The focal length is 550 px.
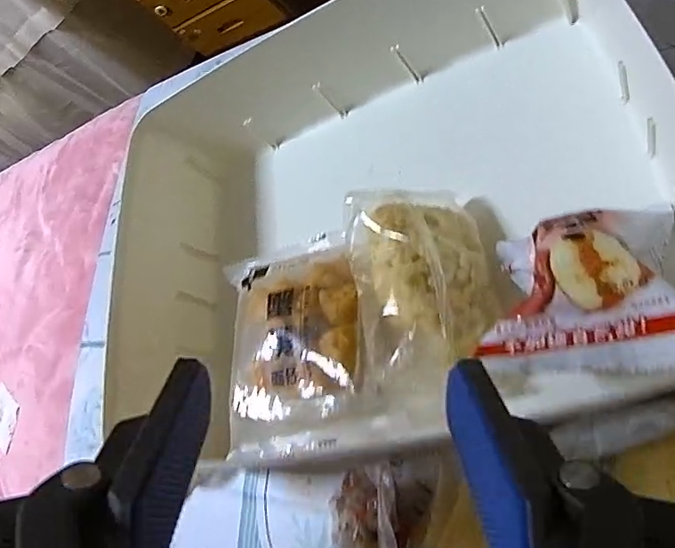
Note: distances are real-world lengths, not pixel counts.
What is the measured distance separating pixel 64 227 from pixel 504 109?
74.7cm

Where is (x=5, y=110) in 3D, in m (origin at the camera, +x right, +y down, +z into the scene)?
(-1.162, -0.549, 1.582)

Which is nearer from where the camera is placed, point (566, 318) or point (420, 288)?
point (566, 318)

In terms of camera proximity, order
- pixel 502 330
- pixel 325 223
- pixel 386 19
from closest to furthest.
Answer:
pixel 502 330, pixel 386 19, pixel 325 223

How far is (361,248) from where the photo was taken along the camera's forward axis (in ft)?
0.889

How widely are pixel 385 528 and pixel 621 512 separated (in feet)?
0.582

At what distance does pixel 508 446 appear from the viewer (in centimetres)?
8.6

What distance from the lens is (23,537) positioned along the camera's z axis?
0.060m

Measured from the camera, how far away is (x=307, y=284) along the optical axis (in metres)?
0.293

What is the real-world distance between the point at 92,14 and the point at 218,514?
1.465 metres

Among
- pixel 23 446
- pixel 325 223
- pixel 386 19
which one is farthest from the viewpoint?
pixel 23 446

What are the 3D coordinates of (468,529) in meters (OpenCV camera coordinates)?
(0.054, 0.107, 0.203)

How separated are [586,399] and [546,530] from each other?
11.4 cm

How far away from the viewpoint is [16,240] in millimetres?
915

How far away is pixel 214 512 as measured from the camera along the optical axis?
1.094ft

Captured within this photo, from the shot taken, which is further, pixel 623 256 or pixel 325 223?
pixel 325 223

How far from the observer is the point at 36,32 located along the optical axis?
4.186 feet

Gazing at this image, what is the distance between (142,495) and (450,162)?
0.920 feet

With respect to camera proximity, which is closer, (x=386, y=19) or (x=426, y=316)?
(x=426, y=316)

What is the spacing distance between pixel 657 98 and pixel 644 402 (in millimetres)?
129

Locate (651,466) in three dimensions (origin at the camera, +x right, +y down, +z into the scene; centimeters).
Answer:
(11.8, 7.5, 17.2)

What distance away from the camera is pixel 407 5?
0.965ft

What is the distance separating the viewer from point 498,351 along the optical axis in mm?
206
